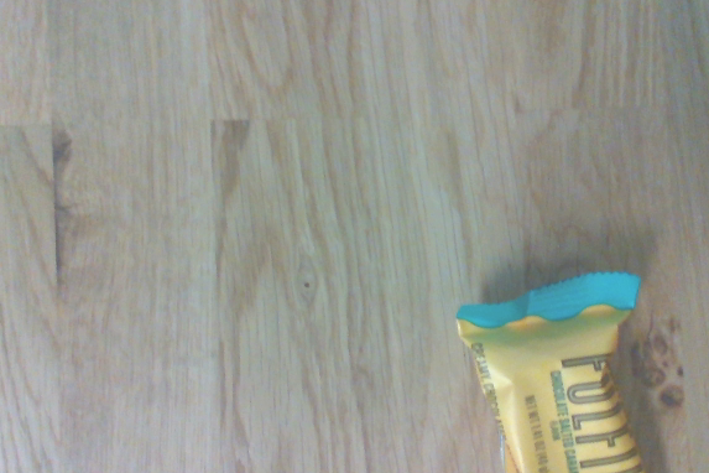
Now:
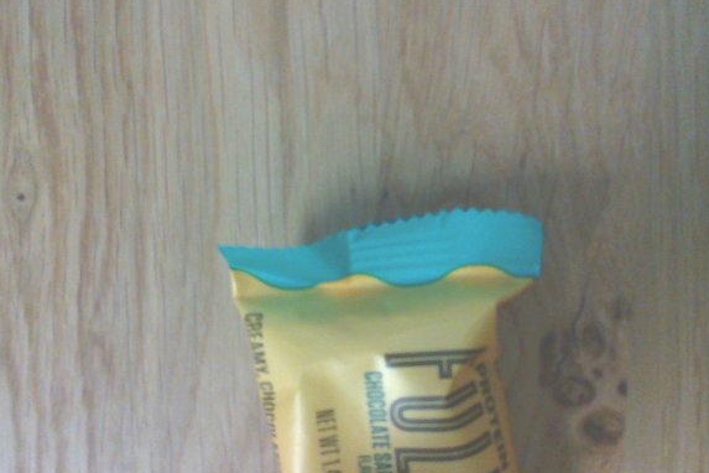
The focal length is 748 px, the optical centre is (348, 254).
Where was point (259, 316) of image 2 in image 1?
[480, 345]
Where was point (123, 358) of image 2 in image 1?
[378, 380]
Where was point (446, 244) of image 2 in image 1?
[583, 293]
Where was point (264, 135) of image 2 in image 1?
[452, 236]
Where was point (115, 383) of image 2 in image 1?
[375, 396]
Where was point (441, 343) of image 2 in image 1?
[592, 350]
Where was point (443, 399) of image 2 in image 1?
[598, 383]
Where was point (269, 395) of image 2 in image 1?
[491, 391]
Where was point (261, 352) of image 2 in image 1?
[485, 366]
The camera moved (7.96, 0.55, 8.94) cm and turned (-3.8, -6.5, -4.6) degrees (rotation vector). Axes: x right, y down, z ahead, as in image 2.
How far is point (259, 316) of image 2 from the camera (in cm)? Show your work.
Same point in image 1: (480, 345)
Lens distortion: small
Without the rotation = (480, 345) rotated by (3.8, 6.5, 4.6) degrees = (562, 311)
Shift in x = 562 - 259 = 303 px
Pixels from centre = 562 - 348 = 214 px
Depth = (focal length × move right - pixels from centre × move ahead) / shift = (748 × 7.96 - 214 × 8.94) / 303 = (5954.08 - 1913.16) / 303 = 4040.92 / 303 = 13.3 cm
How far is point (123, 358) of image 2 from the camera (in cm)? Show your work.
Same point in image 1: (378, 380)
Lens distortion: small
Without the rotation = (378, 380) rotated by (3.8, 6.5, 4.6) degrees = (455, 336)
Shift in x = 455 - 123 = 332 px
Pixels from centre = 455 - 348 = 107 px
Depth = (focal length × move right - pixels from centre × move ahead) / shift = (748 × 7.96 - 107 × 8.94) / 332 = (5954.08 - 956.58) / 332 = 4997.5 / 332 = 15.1 cm
